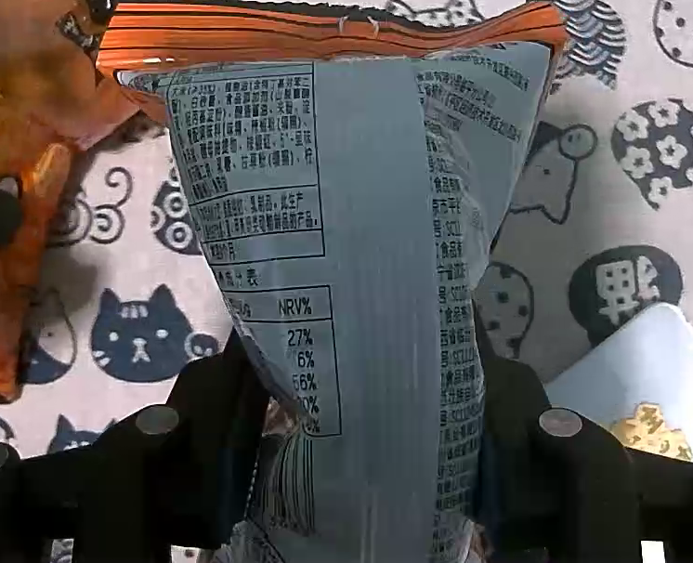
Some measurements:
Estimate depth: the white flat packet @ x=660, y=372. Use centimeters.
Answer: 15.4
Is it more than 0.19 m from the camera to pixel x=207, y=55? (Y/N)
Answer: N
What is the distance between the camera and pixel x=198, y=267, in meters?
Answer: 0.185
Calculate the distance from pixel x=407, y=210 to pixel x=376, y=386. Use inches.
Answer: 0.8
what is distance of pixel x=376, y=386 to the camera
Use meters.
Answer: 0.067
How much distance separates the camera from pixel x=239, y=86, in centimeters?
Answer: 6.8
